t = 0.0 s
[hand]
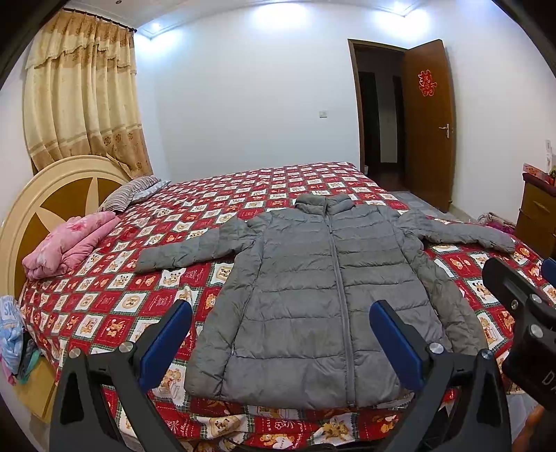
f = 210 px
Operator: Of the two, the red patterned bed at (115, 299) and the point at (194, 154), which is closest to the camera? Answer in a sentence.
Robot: Of the red patterned bed at (115, 299) and the point at (194, 154), the shallower in depth is the red patterned bed at (115, 299).
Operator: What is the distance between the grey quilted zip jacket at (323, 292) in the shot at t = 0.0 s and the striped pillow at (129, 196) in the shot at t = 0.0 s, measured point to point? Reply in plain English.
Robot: Straight-line distance, the grey quilted zip jacket at (323, 292) in the shot at t = 0.0 s to the striped pillow at (129, 196) in the shot at t = 0.0 s: 146cm.
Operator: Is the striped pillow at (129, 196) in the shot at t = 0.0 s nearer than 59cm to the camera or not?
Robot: no
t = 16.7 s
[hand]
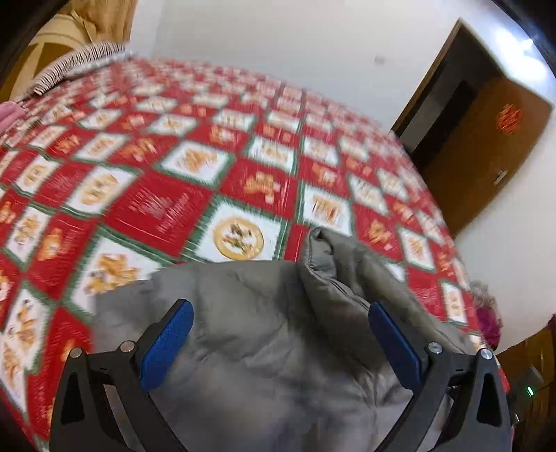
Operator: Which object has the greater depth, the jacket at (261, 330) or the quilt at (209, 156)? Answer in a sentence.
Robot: Out of the jacket at (261, 330) and the quilt at (209, 156), the one further from the camera is the quilt.
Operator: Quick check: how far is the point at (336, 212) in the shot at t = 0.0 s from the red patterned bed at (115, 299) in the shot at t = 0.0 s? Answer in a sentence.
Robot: A straight line from the point at (336, 212) in the shot at t = 0.0 s to the red patterned bed at (115, 299) in the shot at t = 0.0 s would be 67cm long.
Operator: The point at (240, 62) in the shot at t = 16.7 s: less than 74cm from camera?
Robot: no
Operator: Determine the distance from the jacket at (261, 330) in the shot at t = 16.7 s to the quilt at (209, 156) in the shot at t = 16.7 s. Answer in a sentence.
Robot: From the jacket at (261, 330) in the shot at t = 16.7 s to the quilt at (209, 156) in the shot at t = 16.7 s it is 22cm.
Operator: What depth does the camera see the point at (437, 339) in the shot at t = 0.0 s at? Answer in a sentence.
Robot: The point at (437, 339) in the shot at t = 0.0 s sits 23cm from the camera.
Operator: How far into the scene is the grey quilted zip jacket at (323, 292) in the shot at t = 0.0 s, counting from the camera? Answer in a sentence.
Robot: The grey quilted zip jacket at (323, 292) in the shot at t = 0.0 s lies at roughly 36cm from the camera.
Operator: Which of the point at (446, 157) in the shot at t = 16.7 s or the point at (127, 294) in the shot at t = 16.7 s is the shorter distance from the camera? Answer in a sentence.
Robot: Of the point at (446, 157) in the shot at t = 16.7 s and the point at (127, 294) in the shot at t = 16.7 s, the camera is closer to the point at (127, 294) in the shot at t = 16.7 s.
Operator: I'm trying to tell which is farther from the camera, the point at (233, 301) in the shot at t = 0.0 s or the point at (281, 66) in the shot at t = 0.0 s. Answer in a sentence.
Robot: Of the pair the point at (233, 301) in the shot at t = 0.0 s and the point at (281, 66) in the shot at t = 0.0 s, the one farther out is the point at (281, 66) in the shot at t = 0.0 s.
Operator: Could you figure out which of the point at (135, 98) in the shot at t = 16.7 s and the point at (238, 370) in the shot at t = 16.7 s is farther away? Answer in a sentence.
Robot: Of the point at (135, 98) in the shot at t = 16.7 s and the point at (238, 370) in the shot at t = 16.7 s, the one farther from the camera is the point at (135, 98) in the shot at t = 16.7 s.
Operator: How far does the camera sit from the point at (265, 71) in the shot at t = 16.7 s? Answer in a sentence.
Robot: The distance from the camera to the point at (265, 71) in the shot at t = 16.7 s comes out to 132cm.
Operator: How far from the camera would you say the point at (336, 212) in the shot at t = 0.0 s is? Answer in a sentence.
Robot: Relative to the camera, the point at (336, 212) in the shot at t = 0.0 s sits at a depth of 64cm.
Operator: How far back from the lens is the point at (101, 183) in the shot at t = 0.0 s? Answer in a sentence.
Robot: The point at (101, 183) in the shot at t = 0.0 s is at a depth of 118cm.
